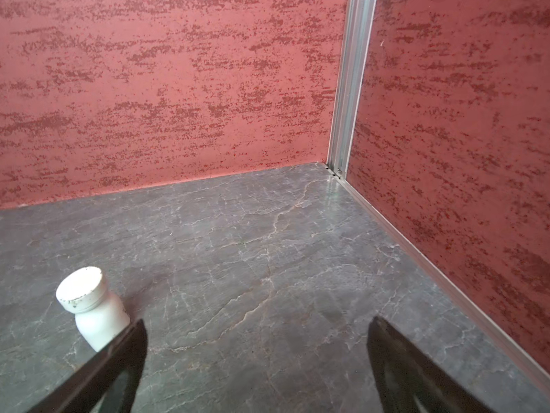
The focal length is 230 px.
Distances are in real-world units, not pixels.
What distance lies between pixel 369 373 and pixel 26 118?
1.823 ft

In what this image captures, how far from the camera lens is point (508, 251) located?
10.38 inches

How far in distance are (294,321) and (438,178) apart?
0.257m

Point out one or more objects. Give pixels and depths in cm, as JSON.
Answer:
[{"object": "upright white bottle", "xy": [92, 307], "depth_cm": 17.0}]

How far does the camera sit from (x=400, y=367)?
79mm

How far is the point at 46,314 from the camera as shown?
226 mm

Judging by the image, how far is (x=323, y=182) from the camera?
1.419 ft

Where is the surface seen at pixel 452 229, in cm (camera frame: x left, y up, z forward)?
(-22.3, -2.6, 31.9)

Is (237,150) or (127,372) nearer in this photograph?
(127,372)

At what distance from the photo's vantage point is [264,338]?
0.217m

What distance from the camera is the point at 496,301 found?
283 mm

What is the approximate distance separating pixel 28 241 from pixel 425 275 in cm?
52.7

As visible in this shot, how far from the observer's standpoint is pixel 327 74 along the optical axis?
0.438 meters

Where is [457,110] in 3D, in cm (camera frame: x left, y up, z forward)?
(-20.9, 10.5, 28.8)

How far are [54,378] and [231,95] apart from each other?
0.407 metres

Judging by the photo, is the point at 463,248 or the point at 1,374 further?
the point at 463,248

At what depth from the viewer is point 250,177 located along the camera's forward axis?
1.465 ft

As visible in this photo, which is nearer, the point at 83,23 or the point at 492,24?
the point at 492,24
